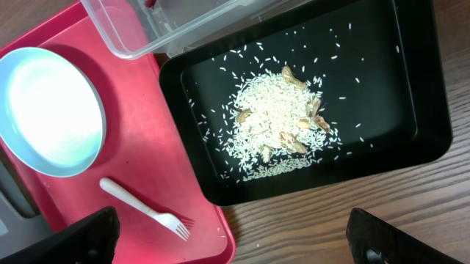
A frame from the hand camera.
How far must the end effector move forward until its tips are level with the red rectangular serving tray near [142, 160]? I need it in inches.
8.7 inches
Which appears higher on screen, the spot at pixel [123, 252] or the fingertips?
The fingertips
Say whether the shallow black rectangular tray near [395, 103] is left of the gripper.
No
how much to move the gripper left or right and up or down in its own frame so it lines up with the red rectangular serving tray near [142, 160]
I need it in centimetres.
Left 13.1 centimetres, then down 10.8 centimetres
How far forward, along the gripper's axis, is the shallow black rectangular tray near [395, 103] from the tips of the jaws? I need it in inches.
7.1 inches
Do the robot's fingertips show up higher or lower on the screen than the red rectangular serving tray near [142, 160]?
Lower
